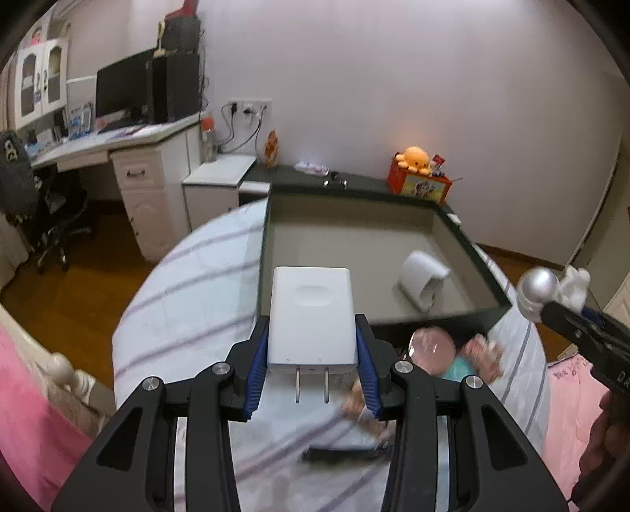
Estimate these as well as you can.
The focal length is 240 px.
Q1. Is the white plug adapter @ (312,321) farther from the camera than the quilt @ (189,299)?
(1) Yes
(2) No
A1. 2

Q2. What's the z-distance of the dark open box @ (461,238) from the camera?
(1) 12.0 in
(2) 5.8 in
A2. 1

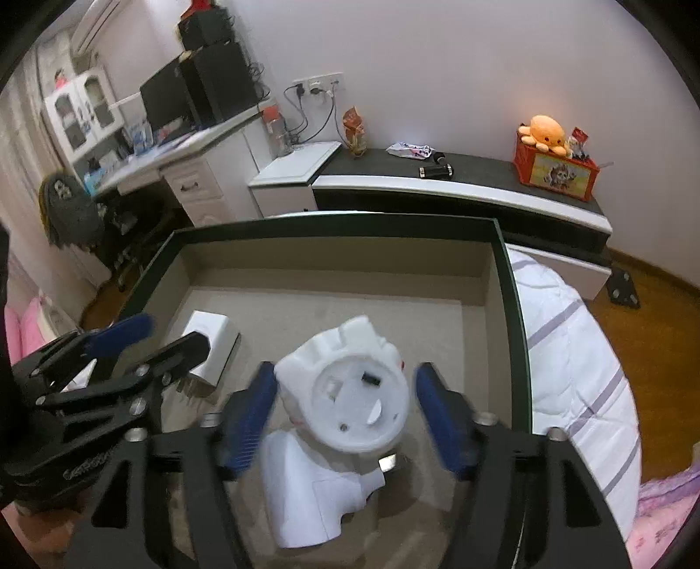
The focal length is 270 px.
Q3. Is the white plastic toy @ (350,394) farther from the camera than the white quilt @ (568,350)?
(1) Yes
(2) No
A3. 2

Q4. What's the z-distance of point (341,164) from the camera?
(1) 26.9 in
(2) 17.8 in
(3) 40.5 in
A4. 3

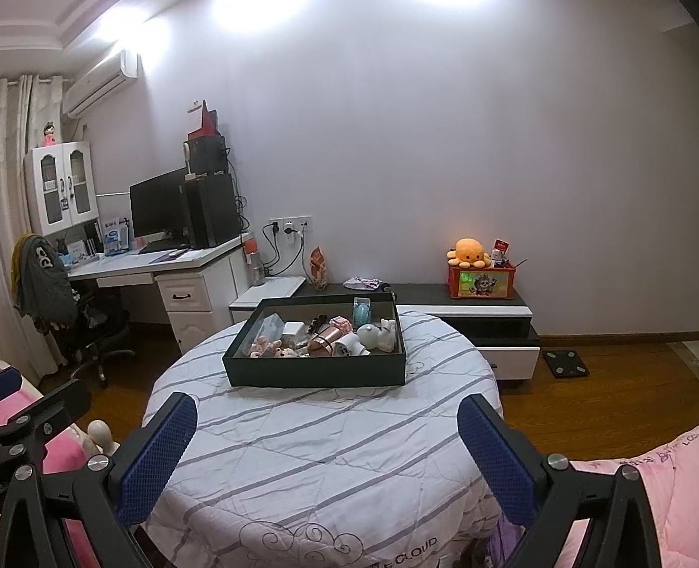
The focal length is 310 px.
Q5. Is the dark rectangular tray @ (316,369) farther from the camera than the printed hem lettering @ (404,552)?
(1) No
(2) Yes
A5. 2

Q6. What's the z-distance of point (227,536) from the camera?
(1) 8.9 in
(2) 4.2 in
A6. 1

